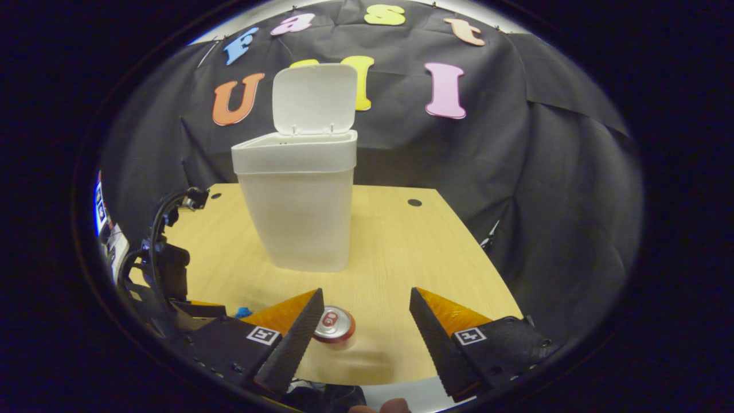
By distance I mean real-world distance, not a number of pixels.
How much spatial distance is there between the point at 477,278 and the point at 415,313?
1.075ft

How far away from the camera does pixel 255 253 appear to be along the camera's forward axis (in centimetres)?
38.8

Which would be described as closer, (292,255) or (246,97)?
(292,255)

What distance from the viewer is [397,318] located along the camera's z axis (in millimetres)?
281

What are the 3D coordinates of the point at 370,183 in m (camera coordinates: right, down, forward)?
(0.011, -0.140, 0.746)

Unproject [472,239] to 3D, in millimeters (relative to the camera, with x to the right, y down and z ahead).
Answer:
(311, 89, 478)

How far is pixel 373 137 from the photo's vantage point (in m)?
0.630

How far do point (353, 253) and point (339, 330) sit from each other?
0.837ft

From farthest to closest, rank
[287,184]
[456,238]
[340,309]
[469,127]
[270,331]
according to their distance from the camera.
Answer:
[469,127], [456,238], [287,184], [340,309], [270,331]

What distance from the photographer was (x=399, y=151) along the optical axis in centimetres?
65.7

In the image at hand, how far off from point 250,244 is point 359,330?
0.366 meters

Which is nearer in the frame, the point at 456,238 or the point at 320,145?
the point at 320,145

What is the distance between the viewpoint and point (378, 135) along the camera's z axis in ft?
2.048

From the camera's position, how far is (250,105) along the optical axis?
526mm

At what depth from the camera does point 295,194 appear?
256mm

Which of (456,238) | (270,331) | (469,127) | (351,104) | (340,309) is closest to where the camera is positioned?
(270,331)

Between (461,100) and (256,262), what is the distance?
88.5 centimetres

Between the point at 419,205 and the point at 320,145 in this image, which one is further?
the point at 419,205

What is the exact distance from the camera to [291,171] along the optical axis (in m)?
0.233

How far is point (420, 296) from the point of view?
127 millimetres

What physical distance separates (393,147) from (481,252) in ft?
1.683

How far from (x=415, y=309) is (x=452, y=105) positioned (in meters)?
0.718

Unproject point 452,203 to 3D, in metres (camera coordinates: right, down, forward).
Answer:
(0.383, -0.050, 0.764)
